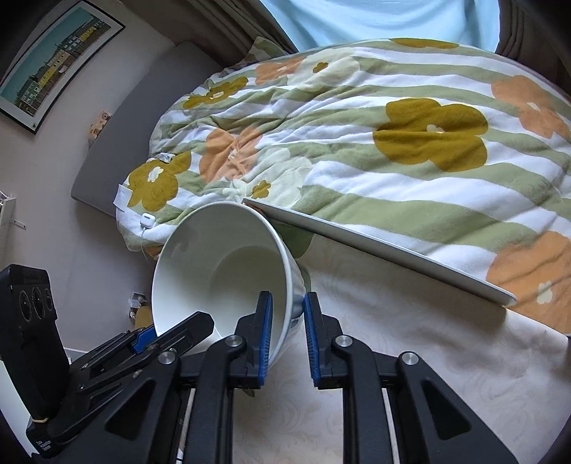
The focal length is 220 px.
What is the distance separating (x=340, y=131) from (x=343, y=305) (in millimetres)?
437

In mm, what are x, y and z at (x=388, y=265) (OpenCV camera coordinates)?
(81, 16, 160)

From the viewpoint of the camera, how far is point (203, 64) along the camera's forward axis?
0.880 metres

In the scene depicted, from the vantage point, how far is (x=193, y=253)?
0.515 feet

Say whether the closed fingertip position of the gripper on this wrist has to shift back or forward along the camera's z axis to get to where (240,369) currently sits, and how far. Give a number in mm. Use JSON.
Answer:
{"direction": "back", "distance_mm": 65}

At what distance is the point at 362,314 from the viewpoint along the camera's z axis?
164 millimetres

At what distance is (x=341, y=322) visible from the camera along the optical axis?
0.171m

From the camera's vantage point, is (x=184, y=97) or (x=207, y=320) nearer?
(x=207, y=320)

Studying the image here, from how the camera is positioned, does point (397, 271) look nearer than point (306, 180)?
Yes

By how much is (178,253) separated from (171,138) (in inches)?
32.99

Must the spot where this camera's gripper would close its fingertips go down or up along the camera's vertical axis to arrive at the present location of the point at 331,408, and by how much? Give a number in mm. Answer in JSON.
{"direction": "down", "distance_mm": 105}

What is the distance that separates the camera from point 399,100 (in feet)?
1.304

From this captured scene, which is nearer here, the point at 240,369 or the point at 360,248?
the point at 240,369

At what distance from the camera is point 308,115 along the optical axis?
0.540 meters

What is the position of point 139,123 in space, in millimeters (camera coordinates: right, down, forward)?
(-695, -571, 750)

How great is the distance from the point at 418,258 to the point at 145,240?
2.357 feet

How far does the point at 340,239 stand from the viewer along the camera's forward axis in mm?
181

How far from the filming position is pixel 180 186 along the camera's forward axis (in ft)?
2.083

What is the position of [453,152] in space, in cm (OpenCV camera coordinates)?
(33.1, -18.1, 30.9)

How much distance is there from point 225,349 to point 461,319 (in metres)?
0.162

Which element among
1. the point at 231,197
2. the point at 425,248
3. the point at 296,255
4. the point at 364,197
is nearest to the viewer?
the point at 296,255

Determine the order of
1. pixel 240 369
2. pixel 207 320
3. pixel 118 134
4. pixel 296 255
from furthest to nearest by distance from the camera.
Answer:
pixel 118 134 > pixel 296 255 > pixel 207 320 > pixel 240 369

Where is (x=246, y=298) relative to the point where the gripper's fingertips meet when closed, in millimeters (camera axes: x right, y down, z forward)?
(-30, 4, 31)

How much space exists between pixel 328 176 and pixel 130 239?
0.670 metres

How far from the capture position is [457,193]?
28.1 cm

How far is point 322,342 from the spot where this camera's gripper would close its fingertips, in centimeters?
5.3

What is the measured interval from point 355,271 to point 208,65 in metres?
1.384
